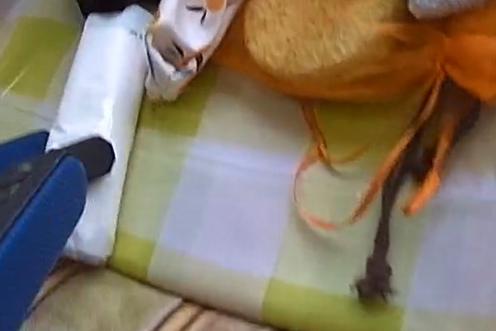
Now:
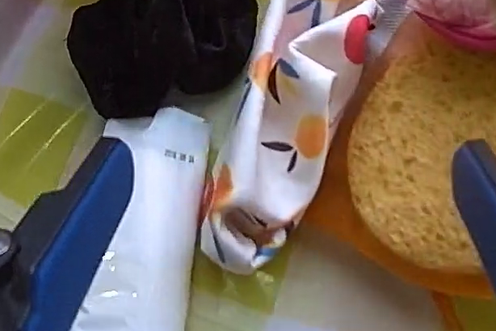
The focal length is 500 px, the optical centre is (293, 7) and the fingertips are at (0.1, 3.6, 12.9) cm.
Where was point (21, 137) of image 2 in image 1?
[27, 49]
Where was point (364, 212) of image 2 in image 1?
[251, 48]
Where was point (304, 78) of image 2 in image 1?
out of view
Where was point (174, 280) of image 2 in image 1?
[126, 112]
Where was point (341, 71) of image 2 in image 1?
out of view
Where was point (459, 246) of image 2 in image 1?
[308, 59]
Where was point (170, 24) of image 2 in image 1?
out of view
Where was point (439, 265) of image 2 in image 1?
[294, 73]
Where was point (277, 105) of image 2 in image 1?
out of view
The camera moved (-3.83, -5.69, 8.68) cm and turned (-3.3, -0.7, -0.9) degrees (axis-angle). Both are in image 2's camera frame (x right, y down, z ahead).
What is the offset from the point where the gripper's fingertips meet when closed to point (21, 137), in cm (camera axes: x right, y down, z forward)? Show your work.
Match in image 1: (27, 49)
Lens distortion: too large to triangulate
Estimated depth ~ 21.6 cm
Right of the camera ~ -13.6 cm
Down from the camera ~ 6.5 cm
Offset = (right, down, depth) - fingertips = (-13.6, 6.5, 21.6) - (0.1, 3.6, 12.9) = (-13.7, 2.9, 8.7) cm
Is that point where the fingertips would close? no
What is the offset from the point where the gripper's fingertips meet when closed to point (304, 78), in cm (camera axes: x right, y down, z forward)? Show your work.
Match in image 1: out of view, so can't triangulate
Estimated depth ~ 14.4 cm
Right of the camera = (x - centre x) * depth / focal length = (304 - 293) * 14.4 / 500 = 0.3 cm
Down from the camera = (y - centre y) * depth / focal length = (78 - 7) * 14.4 / 500 = 2.0 cm
Offset = (right, down, depth) - fingertips = (0.3, 2.0, 14.4) - (0.1, 3.6, 12.9) = (0.2, -1.6, 1.5) cm
Is that point where the fingertips would close? no
